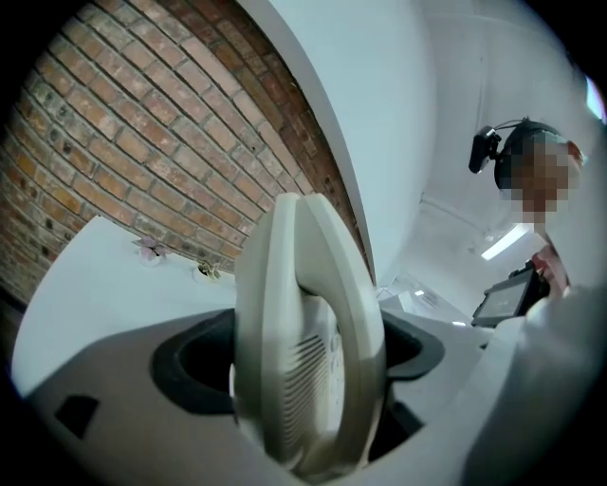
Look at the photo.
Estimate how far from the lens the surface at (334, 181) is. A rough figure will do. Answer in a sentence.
The surface at (334, 181) is at a depth of 0.69 metres.
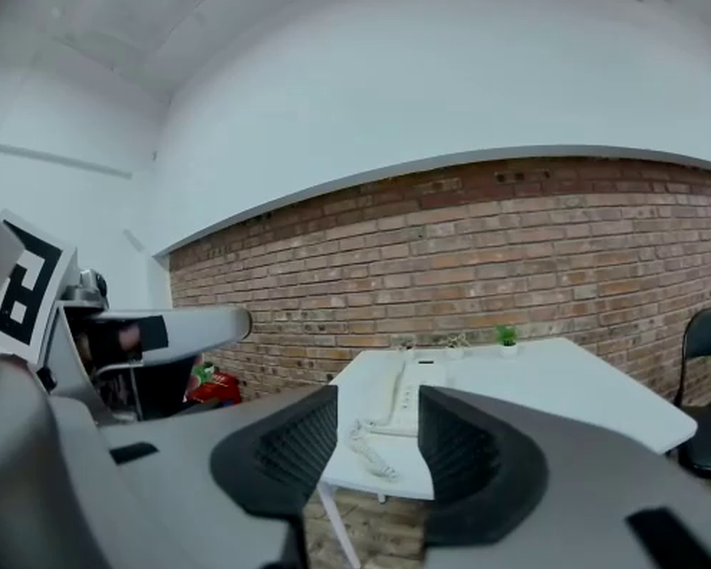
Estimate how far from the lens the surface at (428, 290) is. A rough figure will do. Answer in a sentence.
The surface at (428, 290) is at a depth of 0.77 metres.
